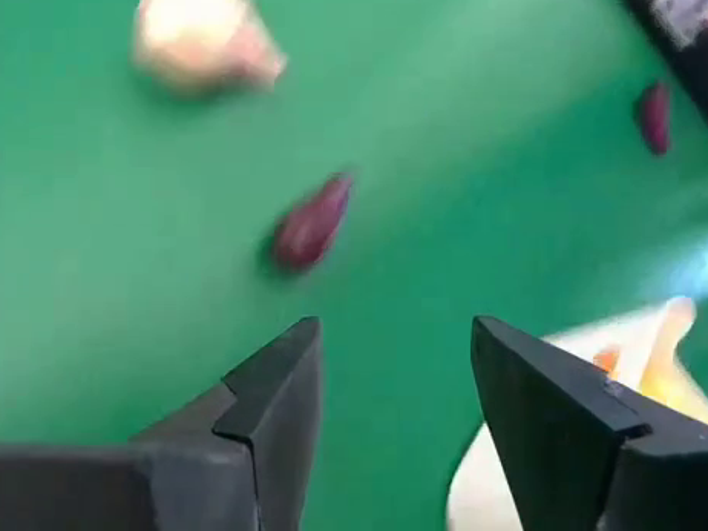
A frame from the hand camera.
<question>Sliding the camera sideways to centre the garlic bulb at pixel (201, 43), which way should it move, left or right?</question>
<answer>left</answer>
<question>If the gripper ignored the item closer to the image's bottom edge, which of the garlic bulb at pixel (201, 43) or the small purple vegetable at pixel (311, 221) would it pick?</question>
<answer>the garlic bulb</answer>
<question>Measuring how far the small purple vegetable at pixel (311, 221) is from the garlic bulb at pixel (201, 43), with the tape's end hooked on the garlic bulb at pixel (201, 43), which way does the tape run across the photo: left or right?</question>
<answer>right</answer>
